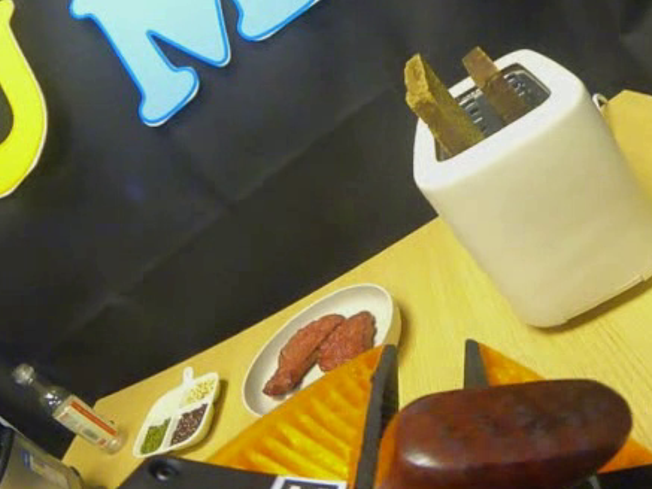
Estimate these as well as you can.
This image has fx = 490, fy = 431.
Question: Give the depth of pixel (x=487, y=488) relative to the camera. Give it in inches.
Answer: ~2.5in.

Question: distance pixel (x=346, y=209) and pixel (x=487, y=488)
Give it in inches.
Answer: ~25.2in.

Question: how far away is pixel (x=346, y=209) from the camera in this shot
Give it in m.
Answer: ~0.694m.

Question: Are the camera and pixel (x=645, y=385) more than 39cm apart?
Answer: No.

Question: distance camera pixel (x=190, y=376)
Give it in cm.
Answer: ~65.9cm.

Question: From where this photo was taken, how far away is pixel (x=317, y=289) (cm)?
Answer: ~74.4cm.

